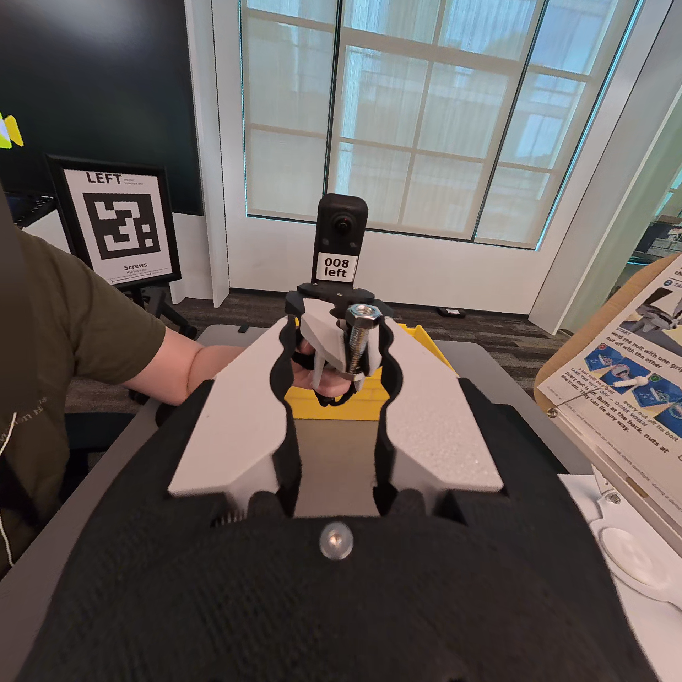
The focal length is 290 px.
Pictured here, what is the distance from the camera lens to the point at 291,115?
236.5cm

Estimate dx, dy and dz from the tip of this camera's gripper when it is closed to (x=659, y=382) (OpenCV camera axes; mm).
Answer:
(324, 55, 136)

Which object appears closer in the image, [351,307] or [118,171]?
[351,307]

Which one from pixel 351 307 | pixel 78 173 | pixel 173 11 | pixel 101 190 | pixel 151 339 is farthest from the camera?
pixel 173 11

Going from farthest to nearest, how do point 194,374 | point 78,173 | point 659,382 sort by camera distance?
point 78,173, point 194,374, point 659,382

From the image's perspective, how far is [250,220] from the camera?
2.635 m

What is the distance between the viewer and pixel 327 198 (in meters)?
0.251

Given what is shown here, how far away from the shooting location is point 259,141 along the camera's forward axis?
2.433 metres

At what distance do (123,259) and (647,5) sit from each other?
391.4 cm

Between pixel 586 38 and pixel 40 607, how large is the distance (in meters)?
3.995

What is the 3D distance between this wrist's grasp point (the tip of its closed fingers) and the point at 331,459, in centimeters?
33.3

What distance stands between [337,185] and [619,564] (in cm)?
287.1

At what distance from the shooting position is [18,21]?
97.9 cm

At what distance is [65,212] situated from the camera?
2.059 ft

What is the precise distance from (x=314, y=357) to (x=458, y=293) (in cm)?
322.4

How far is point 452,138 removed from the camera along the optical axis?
8.279 feet

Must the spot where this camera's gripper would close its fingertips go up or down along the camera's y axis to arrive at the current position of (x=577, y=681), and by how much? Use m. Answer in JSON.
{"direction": "down", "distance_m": 0.057}

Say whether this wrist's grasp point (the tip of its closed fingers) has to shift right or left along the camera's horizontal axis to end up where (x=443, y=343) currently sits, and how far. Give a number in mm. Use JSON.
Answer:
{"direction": "right", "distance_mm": 292}

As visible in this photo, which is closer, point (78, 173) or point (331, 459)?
point (331, 459)

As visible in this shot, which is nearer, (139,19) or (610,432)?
(610,432)

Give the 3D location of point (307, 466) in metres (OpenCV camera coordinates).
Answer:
(-0.048, 0.181, 0.413)

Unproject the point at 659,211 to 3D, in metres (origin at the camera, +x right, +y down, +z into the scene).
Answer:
(3.201, -1.296, 2.873)

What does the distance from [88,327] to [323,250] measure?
300 mm

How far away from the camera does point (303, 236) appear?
8.986ft

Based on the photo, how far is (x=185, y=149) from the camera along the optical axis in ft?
3.838

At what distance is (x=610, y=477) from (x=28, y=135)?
196.3 centimetres

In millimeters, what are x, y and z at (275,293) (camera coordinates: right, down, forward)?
(-696, -504, 3040)
